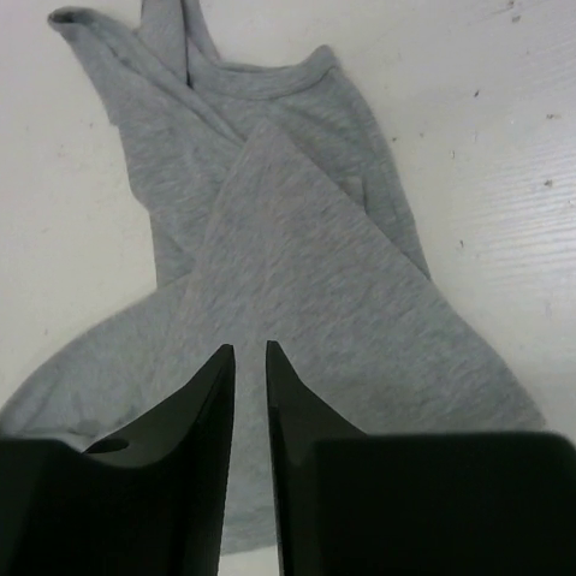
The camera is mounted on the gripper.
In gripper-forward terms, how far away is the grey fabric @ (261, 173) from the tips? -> The grey fabric @ (261, 173) is 0.154 m ahead.
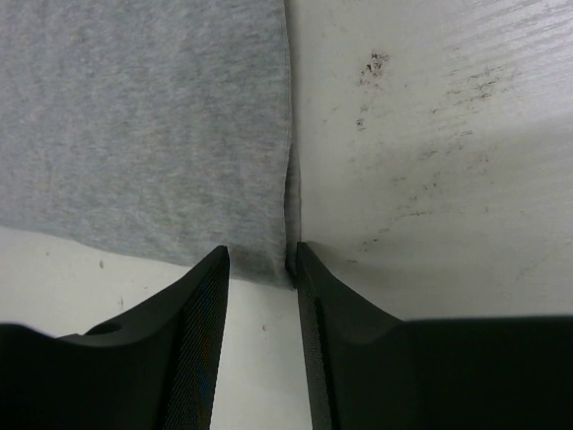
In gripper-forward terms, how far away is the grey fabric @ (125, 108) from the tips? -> The grey fabric @ (125, 108) is 0.079 m ahead.
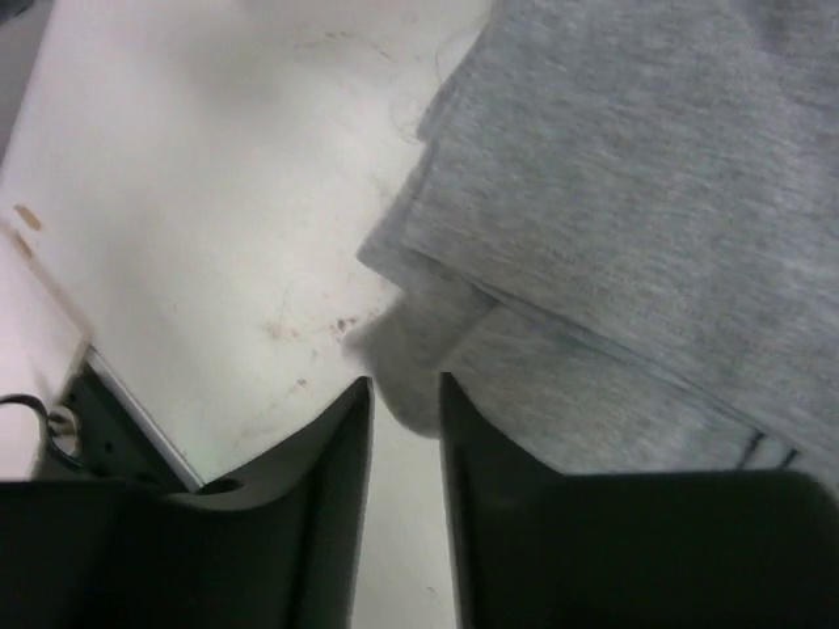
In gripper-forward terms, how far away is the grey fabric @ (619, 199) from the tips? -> The grey fabric @ (619, 199) is 0.039 m ahead.
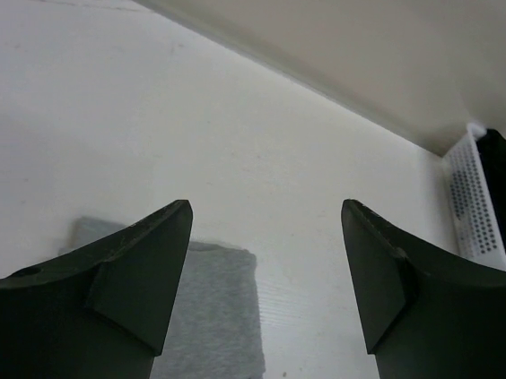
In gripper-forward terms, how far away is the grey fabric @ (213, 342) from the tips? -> The grey fabric @ (213, 342) is 0.009 m ahead.
